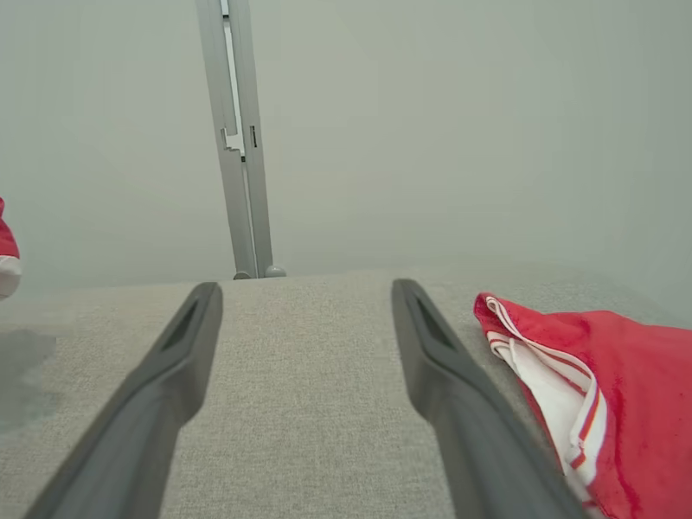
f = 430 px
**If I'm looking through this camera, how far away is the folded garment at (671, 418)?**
About 26.5 cm.

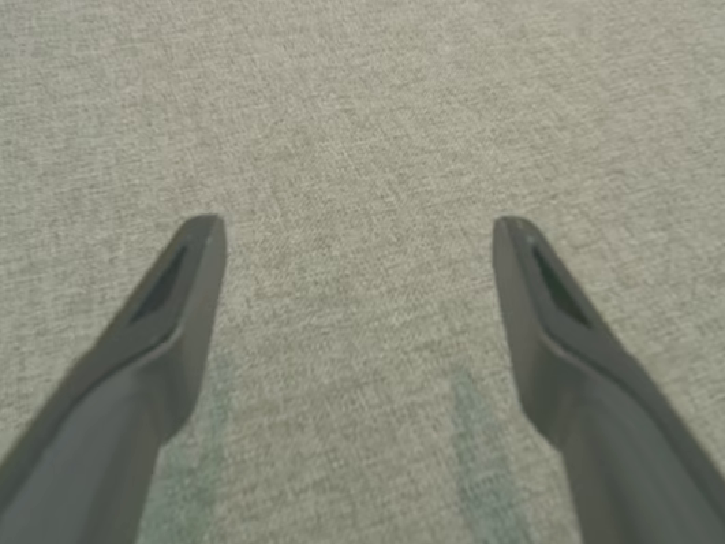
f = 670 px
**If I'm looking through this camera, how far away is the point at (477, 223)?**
About 15.1 cm.

